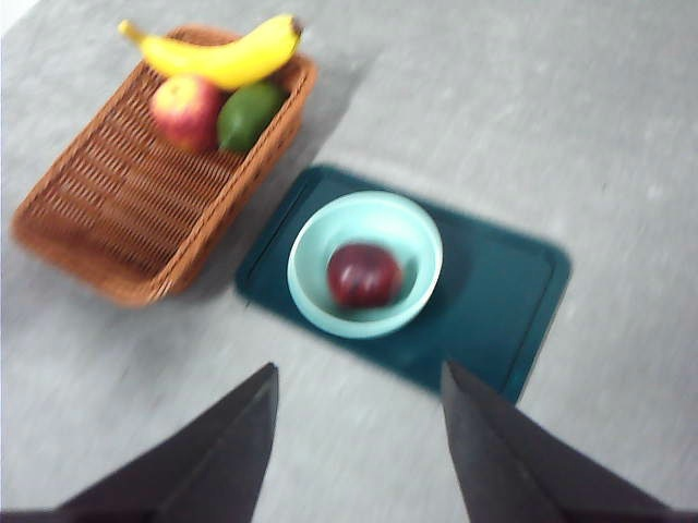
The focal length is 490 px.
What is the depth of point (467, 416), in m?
0.10
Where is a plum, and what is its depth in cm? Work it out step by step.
Location: (363, 275)
Endpoints: (327, 276), (401, 276)
Apparent size = 401 − 327 = 74 px
Physical size ≈ 5.9 cm
Distance from the camera = focal length × physical size / apparent size = 490 × 5.9 / 74 = 39.1 cm
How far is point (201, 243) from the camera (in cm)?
41.9
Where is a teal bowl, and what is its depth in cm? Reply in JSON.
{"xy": [315, 238], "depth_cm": 41.3}
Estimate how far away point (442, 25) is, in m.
0.56
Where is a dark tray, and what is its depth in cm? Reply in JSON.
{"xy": [503, 293], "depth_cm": 41.2}
